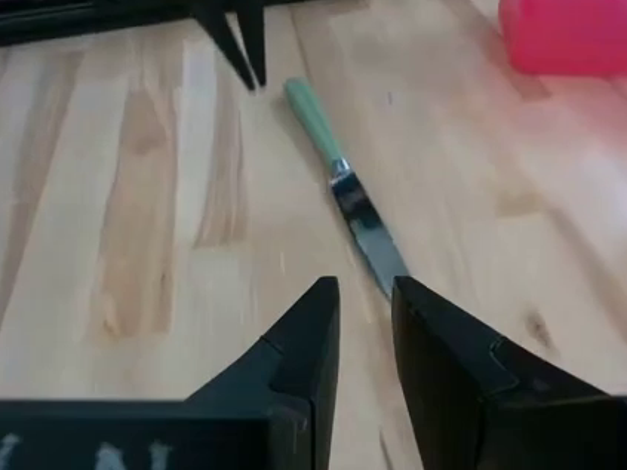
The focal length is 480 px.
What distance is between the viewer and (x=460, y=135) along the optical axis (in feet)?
1.027

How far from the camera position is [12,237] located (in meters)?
0.288

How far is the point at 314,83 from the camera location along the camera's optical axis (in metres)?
0.365

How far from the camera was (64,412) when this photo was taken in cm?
3.5

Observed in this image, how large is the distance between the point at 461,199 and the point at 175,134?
7.88 inches

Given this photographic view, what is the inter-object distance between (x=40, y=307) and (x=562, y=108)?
344 millimetres

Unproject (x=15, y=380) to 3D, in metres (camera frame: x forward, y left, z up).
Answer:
(0.230, 0.140, -0.068)

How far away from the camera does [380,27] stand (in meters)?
0.411

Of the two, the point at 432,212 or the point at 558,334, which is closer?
the point at 558,334

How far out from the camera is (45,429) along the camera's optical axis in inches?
1.35

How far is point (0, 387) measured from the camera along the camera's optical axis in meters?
0.228

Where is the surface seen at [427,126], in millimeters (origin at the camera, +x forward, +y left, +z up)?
(321, -77, 73)

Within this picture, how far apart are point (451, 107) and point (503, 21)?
0.114 m

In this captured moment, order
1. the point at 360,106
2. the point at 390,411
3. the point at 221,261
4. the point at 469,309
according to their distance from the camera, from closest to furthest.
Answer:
the point at 390,411 < the point at 469,309 < the point at 221,261 < the point at 360,106

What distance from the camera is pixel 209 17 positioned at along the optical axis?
0.241 meters

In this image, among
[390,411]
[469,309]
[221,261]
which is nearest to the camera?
[390,411]

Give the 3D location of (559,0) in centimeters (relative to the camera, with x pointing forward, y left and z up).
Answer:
(30.0, -15.9, 15.2)

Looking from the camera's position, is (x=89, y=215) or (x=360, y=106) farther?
(x=360, y=106)

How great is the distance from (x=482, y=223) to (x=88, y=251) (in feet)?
0.732

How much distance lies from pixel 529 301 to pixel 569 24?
0.202 meters

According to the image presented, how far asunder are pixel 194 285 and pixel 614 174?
25.1 centimetres

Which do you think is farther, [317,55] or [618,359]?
[317,55]

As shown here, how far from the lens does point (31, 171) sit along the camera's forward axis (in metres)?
0.326
